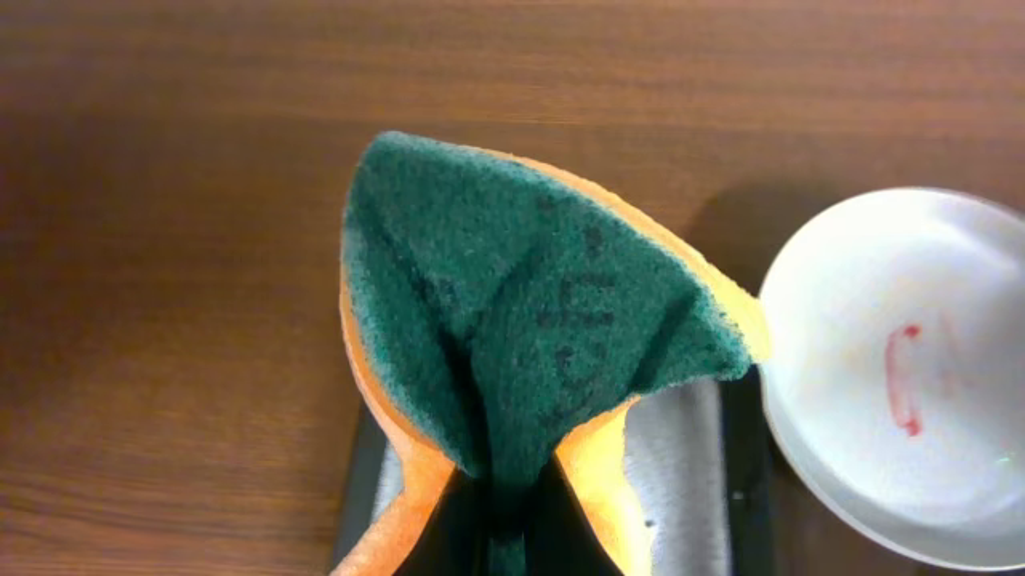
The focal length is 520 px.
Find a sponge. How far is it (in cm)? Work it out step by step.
Position in the image: (535, 309)
Edge pixels: (365, 153), (606, 418)
Span in the image = √((606 − 365)² + (418 − 153)²) = 358 px
Actual span ≈ 6.2 cm
Distance from the camera = focal length × actual span / span in the image = 520 × 6.2 / 358 = 9.0 cm
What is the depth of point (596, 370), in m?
0.087
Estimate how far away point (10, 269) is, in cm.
30.8
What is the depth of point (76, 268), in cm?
31.0
